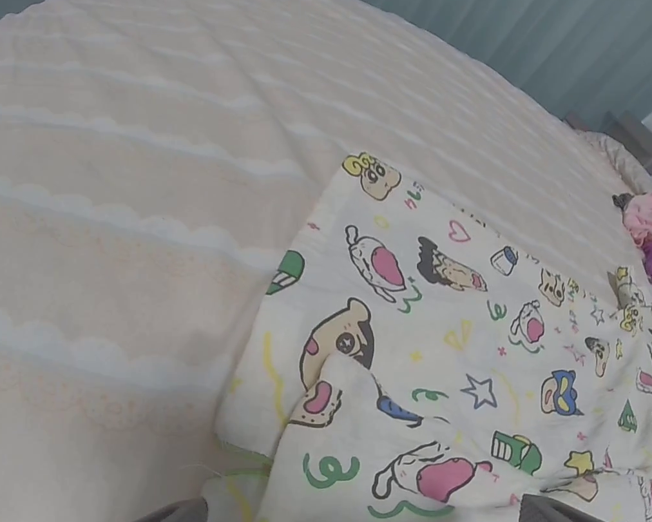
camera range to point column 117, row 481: 3.7 in
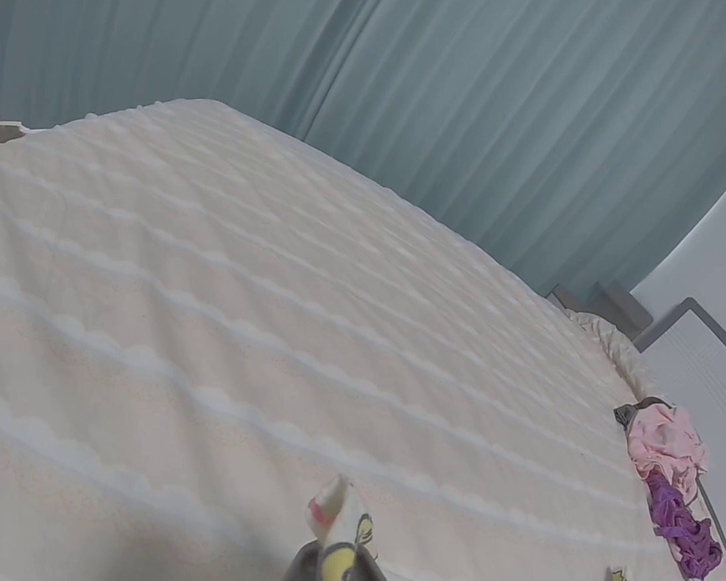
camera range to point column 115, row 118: 19.7 in
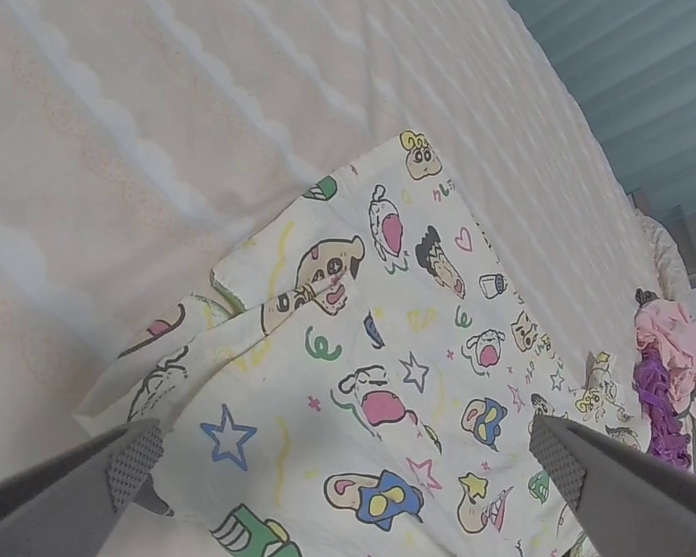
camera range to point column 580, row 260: 23.1 in
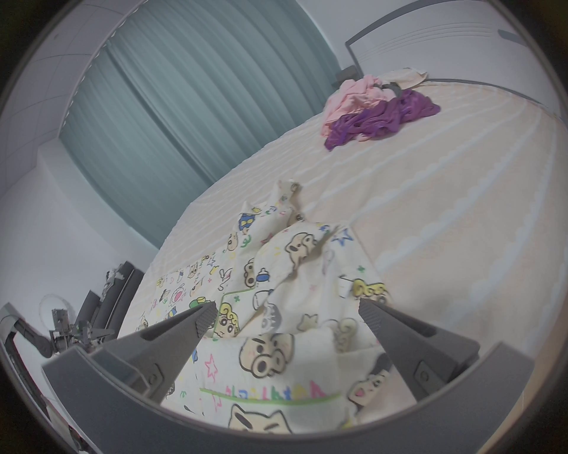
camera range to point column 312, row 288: 6.0 in
